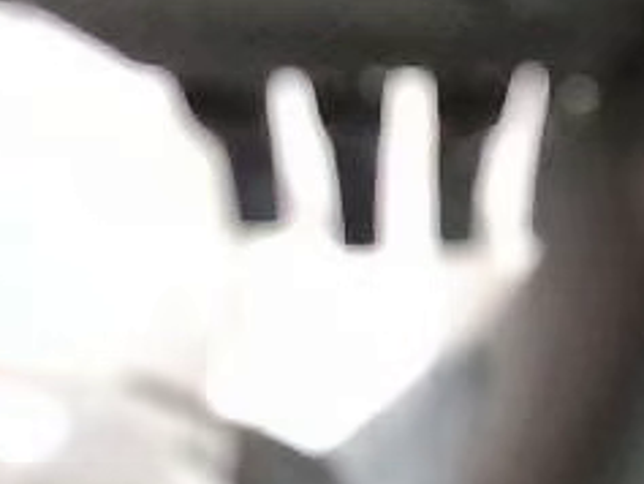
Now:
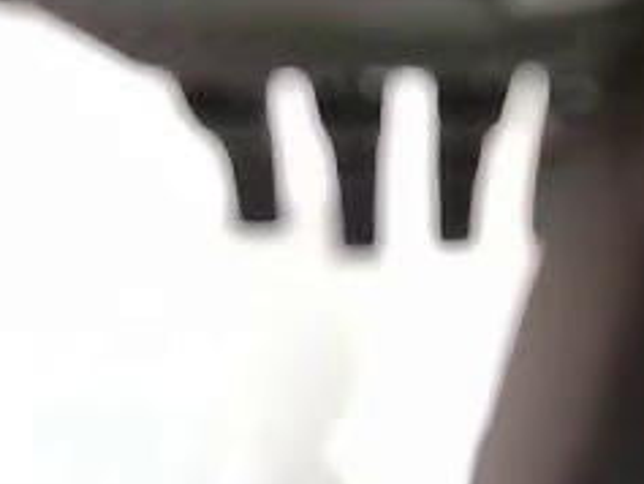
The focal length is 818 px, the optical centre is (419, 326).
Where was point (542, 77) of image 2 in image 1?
on the gripper
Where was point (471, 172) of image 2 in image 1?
on the gripper
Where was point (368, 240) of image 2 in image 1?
on the gripper
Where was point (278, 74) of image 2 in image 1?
on the gripper
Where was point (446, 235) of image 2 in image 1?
on the gripper
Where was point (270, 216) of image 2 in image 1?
on the gripper
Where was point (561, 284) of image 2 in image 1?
on the gripper
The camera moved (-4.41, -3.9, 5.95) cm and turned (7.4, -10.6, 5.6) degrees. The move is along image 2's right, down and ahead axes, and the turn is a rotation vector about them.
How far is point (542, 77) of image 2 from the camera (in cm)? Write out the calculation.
Match in image 1: it moves with the camera, so can't triangulate
Estimated depth ≈ 6.1 cm
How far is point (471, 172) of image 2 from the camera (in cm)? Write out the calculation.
Match in image 1: it moves with the camera, so can't triangulate
Estimated depth ≈ 12.1 cm
